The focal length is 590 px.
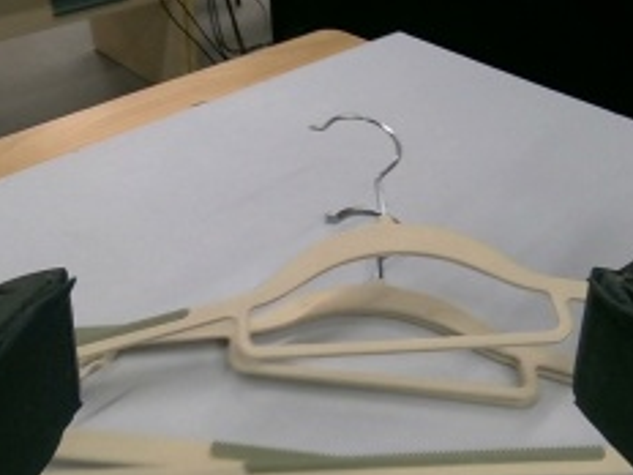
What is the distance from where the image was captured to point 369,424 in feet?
0.925

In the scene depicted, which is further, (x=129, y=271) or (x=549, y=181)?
(x=549, y=181)

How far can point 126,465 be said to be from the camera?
0.838 ft

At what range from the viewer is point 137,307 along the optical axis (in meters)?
0.331

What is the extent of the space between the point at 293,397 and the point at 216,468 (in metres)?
0.053

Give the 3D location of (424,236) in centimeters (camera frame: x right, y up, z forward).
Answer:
(5.5, 0.0, 31.3)

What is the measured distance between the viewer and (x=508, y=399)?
0.971 ft

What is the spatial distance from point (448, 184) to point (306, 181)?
10.4 cm

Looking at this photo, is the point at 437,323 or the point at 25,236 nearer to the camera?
the point at 437,323

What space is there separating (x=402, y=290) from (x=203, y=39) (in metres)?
1.595

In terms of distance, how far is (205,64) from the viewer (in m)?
1.803

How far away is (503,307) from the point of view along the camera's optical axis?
1.151 ft

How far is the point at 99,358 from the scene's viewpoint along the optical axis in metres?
0.300

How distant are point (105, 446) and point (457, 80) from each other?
0.468 meters

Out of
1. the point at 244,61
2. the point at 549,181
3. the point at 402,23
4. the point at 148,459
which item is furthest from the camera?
the point at 402,23

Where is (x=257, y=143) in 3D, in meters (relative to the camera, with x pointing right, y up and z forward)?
(-0.048, 0.076, 0.479)

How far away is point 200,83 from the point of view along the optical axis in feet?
1.973

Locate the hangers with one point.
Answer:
[396,331]
